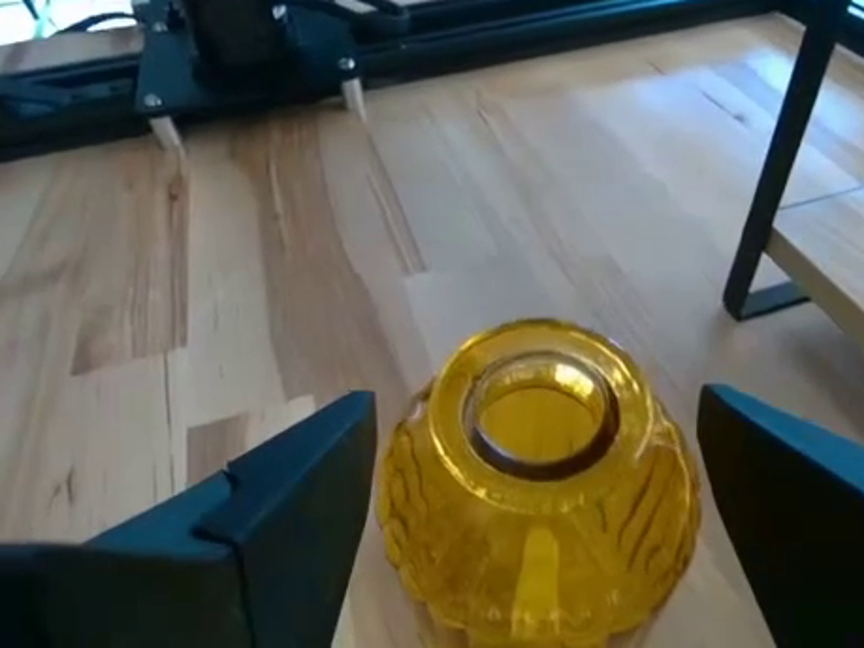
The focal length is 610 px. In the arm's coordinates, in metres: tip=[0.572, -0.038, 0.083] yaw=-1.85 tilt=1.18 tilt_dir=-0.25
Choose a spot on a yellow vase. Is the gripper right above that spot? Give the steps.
Yellow vase: pixel (541, 473)
Spot straight below the gripper: (542, 413)
Error right in the picture ≈ -0.001 m
Error up in the picture ≈ -0.017 m
Picture right, in the arm's axes = (cos(yaw), sin(yaw)) = (cos(-1.85), sin(-1.85)) = (-0.276, -0.961)
Picture up, in the arm's axes = (-sin(yaw), cos(yaw)) = (0.961, -0.276)
Move = error right × picture right + error up × picture up = -0.001 × (-0.276, -0.961) + (-0.017) × (0.961, -0.276) = (-0.016, 0.006) m
Target = tip + move = (0.572, -0.038) + (-0.016, 0.006) = (0.556, -0.032) m
Distance to move = √((-0.016)² + 0.006²) = 0.017 m
Lined up (within 0.02 m)? 0.017 < 0.02, so yes
